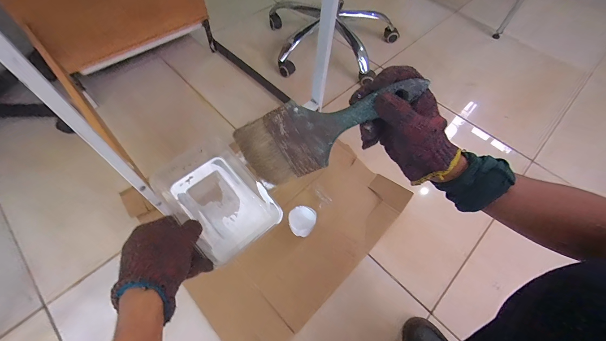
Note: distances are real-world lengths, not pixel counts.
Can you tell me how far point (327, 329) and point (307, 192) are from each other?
12.65 inches

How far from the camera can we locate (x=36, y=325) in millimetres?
563

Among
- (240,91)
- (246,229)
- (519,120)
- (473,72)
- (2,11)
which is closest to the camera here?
(246,229)

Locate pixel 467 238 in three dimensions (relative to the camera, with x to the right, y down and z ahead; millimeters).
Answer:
(421, 175, 680)

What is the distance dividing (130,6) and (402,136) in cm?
94.3

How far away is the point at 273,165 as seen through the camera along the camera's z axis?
1.209 ft

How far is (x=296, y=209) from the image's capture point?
2.136ft

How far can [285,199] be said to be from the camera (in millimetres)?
696

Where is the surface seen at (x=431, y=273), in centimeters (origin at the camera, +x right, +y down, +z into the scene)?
(31.4, 25.2, 64.9)

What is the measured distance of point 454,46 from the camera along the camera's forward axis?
4.290 feet

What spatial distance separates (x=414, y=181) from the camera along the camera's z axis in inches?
12.97

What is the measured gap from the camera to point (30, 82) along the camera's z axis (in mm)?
259

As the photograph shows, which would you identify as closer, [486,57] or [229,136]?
[229,136]

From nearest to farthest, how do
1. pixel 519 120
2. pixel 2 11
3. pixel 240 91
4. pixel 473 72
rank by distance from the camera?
pixel 2 11 → pixel 240 91 → pixel 473 72 → pixel 519 120

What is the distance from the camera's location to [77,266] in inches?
24.86

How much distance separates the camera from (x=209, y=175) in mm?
434

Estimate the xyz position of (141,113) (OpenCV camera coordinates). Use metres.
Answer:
(-0.520, -0.184, 0.856)

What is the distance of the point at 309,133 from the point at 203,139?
0.600 m

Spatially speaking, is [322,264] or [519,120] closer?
[322,264]

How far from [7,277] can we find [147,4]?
2.656 feet

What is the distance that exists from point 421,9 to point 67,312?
169.2cm

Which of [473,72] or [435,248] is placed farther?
[473,72]

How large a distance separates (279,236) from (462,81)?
955mm
